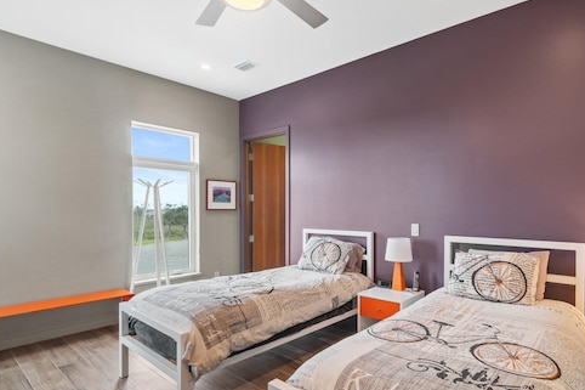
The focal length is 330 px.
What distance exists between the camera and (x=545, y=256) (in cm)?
232

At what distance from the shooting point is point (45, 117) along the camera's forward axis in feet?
12.1

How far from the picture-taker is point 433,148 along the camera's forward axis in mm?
3142

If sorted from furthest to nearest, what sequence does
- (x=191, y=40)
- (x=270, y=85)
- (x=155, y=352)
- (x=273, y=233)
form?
(x=273, y=233) → (x=270, y=85) → (x=191, y=40) → (x=155, y=352)

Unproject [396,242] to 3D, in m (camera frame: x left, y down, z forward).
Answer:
(-0.99, 0.45, 3.06)

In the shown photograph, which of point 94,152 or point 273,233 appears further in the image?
point 273,233

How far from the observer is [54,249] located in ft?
12.1

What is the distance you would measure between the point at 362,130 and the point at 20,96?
11.3 feet

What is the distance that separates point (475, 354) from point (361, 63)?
3.21m

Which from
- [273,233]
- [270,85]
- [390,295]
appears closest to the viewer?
[390,295]

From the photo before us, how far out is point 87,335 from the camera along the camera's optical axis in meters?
3.67

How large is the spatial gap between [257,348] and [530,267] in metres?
2.05

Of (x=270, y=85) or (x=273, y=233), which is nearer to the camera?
(x=270, y=85)

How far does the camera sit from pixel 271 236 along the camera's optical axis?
5.47 metres

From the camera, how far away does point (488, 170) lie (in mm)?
2780

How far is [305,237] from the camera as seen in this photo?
4.27 meters

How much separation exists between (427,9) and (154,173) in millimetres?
3635

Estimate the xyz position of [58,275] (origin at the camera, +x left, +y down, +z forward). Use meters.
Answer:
(2.42, 0.85, 3.71)

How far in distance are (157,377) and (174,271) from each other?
81.1 inches

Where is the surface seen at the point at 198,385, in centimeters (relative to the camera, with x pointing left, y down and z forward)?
(71, 146, 257)

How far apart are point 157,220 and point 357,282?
263 cm

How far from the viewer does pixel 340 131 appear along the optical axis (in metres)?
3.95
